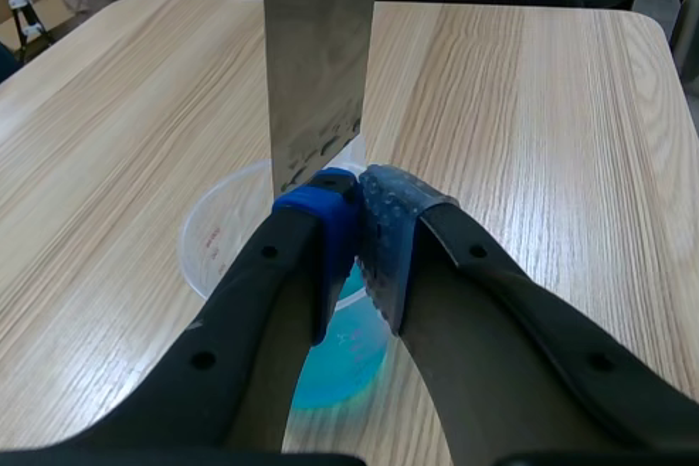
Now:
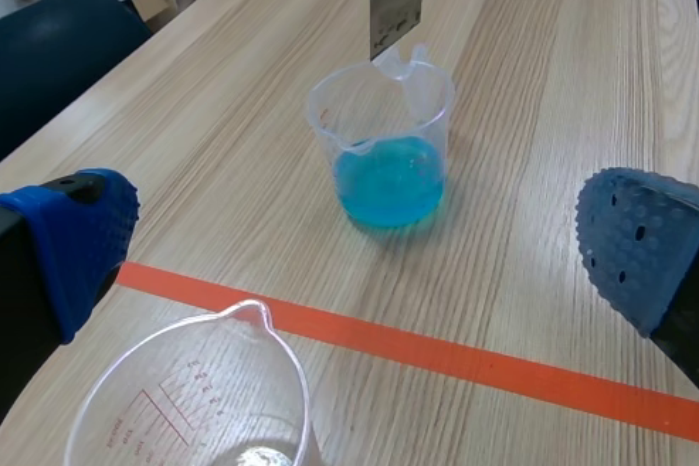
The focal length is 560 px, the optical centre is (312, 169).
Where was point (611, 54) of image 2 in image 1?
[586, 127]
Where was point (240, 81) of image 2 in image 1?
[121, 143]
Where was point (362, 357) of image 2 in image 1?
out of view
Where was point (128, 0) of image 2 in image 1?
[27, 7]
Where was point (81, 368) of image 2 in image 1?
out of view
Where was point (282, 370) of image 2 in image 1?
out of view
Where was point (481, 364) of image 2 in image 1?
out of view
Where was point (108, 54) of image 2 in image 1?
out of view
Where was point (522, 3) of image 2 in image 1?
[473, 51]
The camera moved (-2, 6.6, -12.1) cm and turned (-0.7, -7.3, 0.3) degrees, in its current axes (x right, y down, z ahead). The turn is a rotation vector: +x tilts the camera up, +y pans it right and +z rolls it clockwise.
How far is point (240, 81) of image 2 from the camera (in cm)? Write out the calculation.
Match in image 1: (121, 143)
Lens distortion: small
With the camera's turn undone = (121, 143) rotated by (0.7, 7.3, -0.3) degrees = (197, 138)
Parallax in y = 138 - 81 = 57 px
Pixels from centre = 138 - 169 = -31 px
Depth = (focal length * move down - pixels from centre * move ahead) / parallax = (560 * 6.6 - (-31) * (-12.1)) / 57 = (3696 - 375.1) / 57 = 3320.9 / 57 = 58.3 cm
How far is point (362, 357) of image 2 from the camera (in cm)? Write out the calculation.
Match in image 1: out of view, so can't triangulate
Depth: about 30.8 cm
